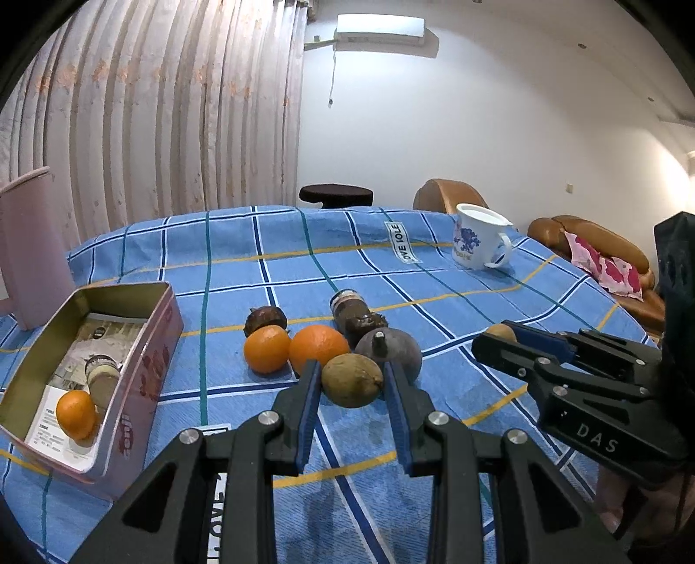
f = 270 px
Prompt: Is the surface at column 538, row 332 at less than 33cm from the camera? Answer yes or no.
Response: yes

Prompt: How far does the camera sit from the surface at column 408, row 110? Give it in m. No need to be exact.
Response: about 2.06m

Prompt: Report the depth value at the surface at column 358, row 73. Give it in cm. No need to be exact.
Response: about 187cm

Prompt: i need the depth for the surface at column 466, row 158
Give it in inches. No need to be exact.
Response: about 88in

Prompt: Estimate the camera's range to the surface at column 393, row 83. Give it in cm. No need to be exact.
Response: about 191cm

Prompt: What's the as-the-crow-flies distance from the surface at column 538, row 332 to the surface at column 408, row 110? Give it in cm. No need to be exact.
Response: about 269cm

